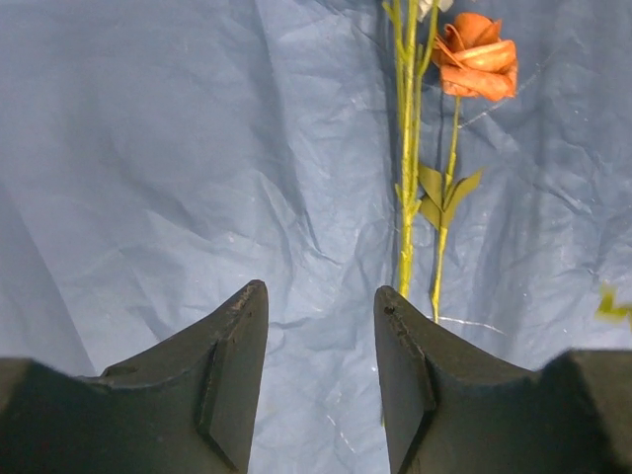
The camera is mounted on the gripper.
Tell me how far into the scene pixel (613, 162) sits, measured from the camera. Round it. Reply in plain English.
Pixel (613, 162) lies at roughly 29 centimeters from the camera.
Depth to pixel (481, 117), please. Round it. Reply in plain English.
From where the picture was taken, pixel (481, 117) is about 26 centimeters away.
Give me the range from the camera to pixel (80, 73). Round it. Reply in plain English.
The depth of pixel (80, 73) is 20 centimeters.
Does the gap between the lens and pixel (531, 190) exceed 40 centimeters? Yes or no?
no
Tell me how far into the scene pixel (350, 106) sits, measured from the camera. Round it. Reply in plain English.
Along the camera's viewing axis, pixel (350, 106) is 23 centimeters out.
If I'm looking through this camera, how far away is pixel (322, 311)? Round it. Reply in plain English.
As far as I can tell, pixel (322, 311) is 26 centimeters from the camera.
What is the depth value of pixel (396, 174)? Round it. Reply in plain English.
From the lens, pixel (396, 174) is about 25 centimeters away.
